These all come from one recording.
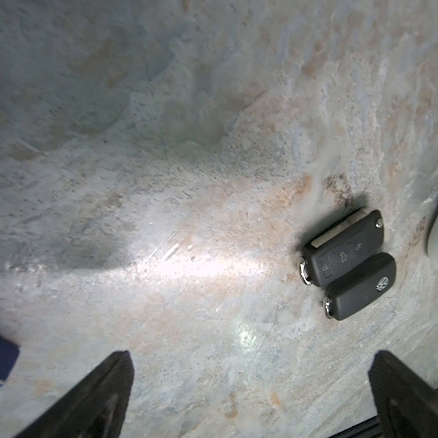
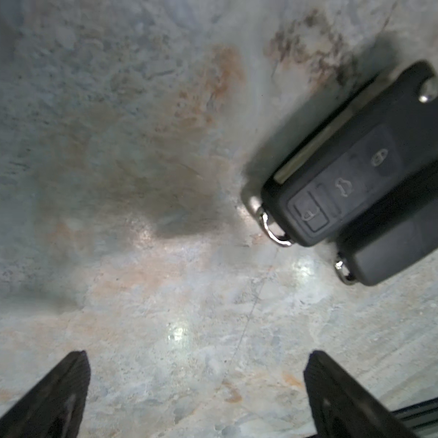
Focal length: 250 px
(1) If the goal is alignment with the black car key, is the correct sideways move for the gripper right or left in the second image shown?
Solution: right
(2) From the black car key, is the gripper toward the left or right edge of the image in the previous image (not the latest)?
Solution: left
